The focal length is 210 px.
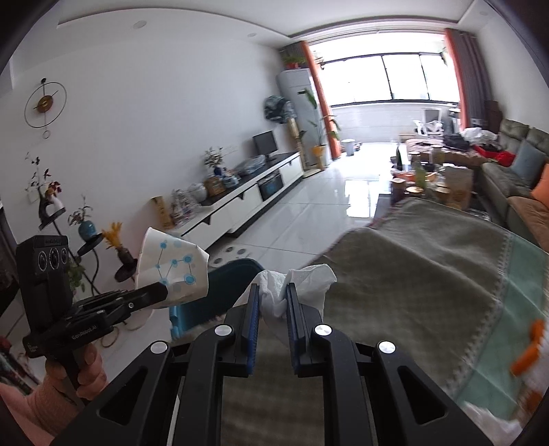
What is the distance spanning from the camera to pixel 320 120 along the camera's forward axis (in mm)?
2905

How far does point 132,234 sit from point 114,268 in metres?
0.32

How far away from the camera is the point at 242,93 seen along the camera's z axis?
2.25 metres

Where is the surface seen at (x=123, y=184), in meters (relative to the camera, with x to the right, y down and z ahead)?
(-1.179, -0.413, 1.341)

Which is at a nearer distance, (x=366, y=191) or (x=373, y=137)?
(x=366, y=191)

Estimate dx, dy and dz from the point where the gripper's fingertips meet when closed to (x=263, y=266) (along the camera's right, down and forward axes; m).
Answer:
(-0.057, 0.177, 1.392)

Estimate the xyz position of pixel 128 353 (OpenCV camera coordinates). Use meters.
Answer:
(-0.961, 0.788, 1.015)

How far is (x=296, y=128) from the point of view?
111.49 inches

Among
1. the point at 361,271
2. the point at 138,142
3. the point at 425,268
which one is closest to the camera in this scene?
the point at 425,268

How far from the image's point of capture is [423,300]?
0.17 metres

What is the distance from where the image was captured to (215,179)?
191.1cm

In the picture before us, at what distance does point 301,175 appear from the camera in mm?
2870

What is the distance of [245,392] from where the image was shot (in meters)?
0.15

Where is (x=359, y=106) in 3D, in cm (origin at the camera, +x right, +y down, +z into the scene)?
(193.0, -284.6, 369.8)

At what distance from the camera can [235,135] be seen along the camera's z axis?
7.394 feet

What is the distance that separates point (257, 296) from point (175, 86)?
228.6 cm

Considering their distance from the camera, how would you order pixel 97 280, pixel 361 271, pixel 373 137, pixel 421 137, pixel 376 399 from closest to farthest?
pixel 376 399
pixel 361 271
pixel 97 280
pixel 421 137
pixel 373 137

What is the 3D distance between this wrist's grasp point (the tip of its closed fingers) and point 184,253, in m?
0.11

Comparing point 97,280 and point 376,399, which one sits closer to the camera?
point 376,399

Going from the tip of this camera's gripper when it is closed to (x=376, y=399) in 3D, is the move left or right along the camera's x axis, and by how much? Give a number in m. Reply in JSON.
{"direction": "right", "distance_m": 0.036}

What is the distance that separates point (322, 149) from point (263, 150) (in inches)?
41.41

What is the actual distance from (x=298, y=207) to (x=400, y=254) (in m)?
2.03

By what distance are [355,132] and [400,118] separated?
1122 mm

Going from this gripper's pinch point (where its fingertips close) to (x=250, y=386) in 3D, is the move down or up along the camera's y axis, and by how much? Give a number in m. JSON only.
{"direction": "down", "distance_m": 0.096}

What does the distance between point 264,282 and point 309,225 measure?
5.784 ft

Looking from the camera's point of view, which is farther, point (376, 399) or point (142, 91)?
point (142, 91)

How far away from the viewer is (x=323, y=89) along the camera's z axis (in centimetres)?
286.6
